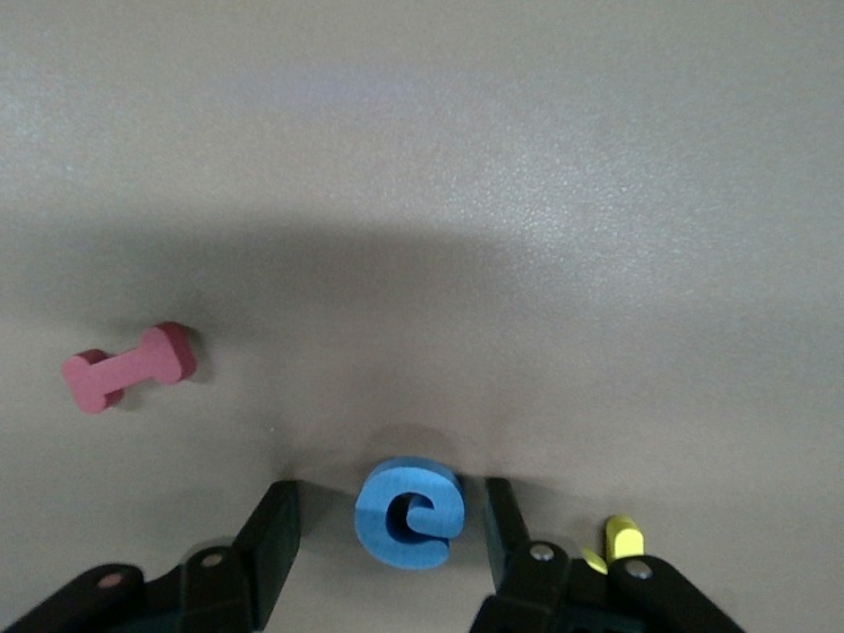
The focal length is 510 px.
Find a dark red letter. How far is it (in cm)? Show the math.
Position in the image: (128, 367)
Opposite edges: (70, 390), (194, 343)
Apparent span = √((194 − 70)² + (390 − 343)²) = 133 px
Physical span ≈ 3.5 cm
Distance from the camera = focal length × physical span / apparent span = 510 × 3.5 / 133 = 13.4 cm
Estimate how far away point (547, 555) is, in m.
0.111
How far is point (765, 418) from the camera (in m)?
0.144
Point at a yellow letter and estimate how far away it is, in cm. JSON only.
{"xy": [617, 540], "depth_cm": 14.3}
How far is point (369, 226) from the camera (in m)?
0.137
